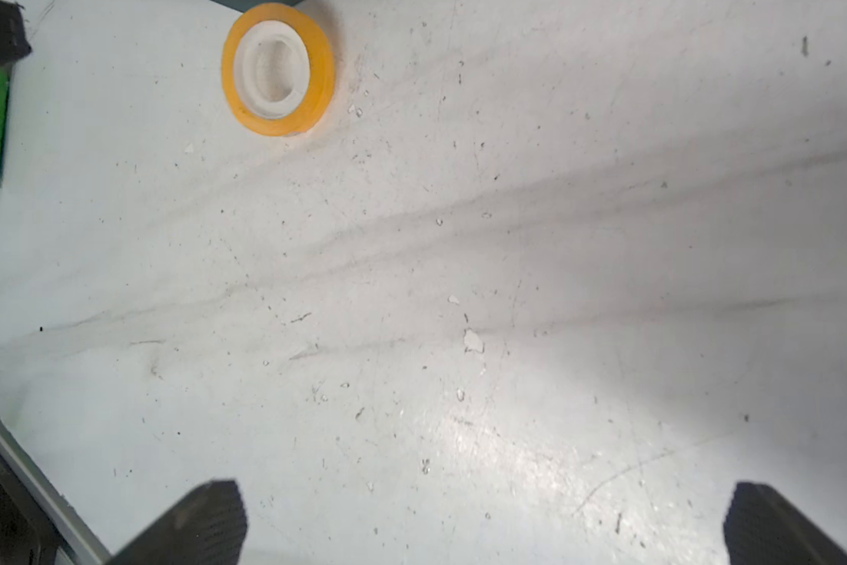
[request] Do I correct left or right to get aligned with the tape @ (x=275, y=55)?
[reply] left
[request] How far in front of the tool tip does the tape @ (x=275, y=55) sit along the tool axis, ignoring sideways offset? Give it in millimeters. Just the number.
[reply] 185
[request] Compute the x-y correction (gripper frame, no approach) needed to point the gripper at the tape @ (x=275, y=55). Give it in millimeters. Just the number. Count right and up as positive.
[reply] [-101, 43]
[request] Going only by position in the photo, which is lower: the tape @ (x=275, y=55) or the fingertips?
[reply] the fingertips
